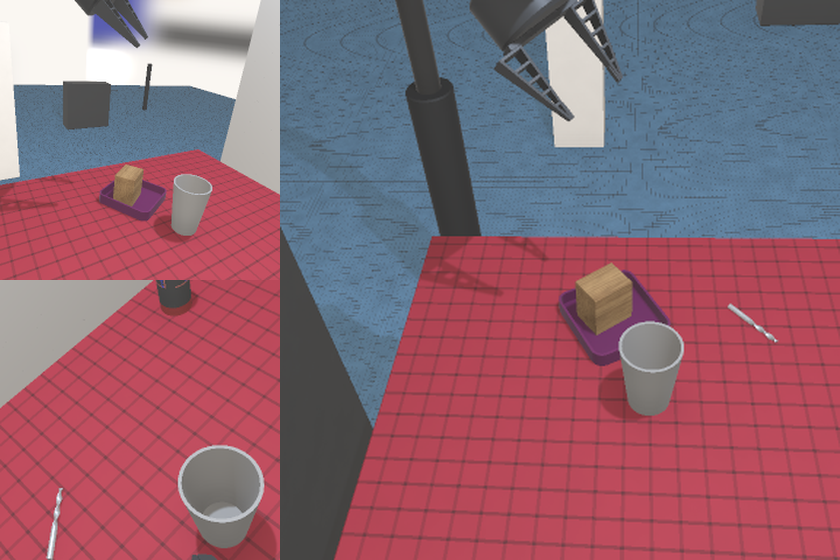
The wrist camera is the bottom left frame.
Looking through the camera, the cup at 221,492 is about 446 millimetres away.
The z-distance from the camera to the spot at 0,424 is 570 millimetres.
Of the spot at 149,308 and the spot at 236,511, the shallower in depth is the spot at 236,511.
